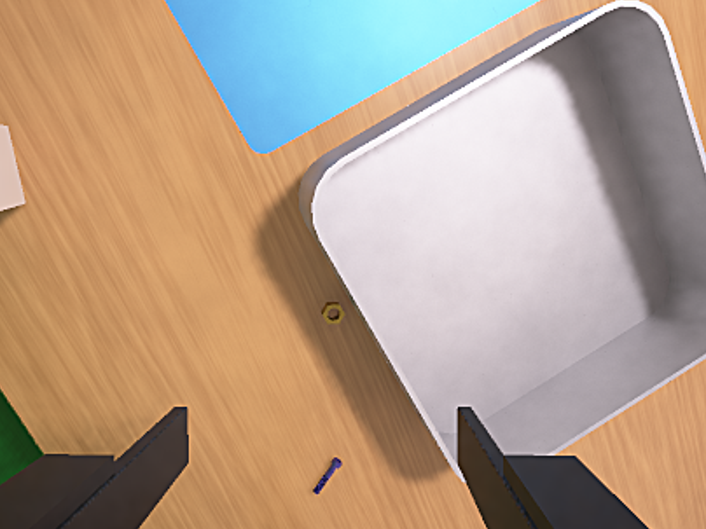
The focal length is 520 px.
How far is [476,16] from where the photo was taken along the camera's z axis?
15.65 inches

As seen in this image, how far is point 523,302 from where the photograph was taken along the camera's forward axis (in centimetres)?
45.9

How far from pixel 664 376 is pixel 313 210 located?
0.314 metres

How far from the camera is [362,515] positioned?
0.477m

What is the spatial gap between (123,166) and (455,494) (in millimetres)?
406

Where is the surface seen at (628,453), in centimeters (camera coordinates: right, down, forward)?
(27.6, 19.0, 52.7)

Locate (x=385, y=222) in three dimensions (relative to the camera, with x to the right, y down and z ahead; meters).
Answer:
(0.026, -0.033, 0.416)

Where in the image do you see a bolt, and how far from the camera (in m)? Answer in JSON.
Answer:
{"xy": [327, 475], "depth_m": 0.452}

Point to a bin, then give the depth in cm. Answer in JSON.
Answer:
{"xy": [535, 234], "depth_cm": 44.7}

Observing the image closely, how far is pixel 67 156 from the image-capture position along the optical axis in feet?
1.182

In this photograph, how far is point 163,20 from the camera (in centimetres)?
35.4

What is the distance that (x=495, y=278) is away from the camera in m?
0.448

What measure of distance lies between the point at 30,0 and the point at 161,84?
91 mm

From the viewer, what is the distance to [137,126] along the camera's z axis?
36.5 cm

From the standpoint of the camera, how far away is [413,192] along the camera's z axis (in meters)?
0.415

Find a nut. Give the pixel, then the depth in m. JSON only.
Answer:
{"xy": [336, 318], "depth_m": 0.423}
